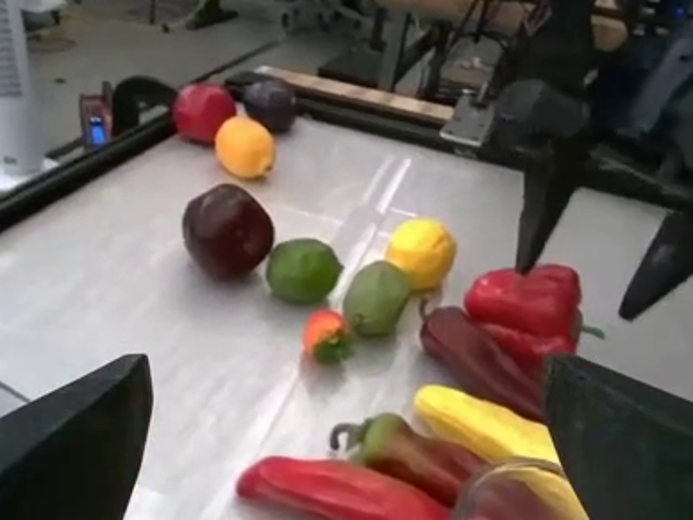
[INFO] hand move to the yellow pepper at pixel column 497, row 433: Right: 0.099 meters, down: 0.126 meters, forward: 0.167 meters
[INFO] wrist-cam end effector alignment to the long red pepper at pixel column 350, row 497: Right: 0.016 meters, down: 0.127 meters
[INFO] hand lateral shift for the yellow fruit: Right: 0.088 meters
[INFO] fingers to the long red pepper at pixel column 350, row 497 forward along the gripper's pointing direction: 0.118 meters
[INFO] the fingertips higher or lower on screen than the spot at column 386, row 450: Higher
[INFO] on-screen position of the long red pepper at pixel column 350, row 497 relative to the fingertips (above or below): Below
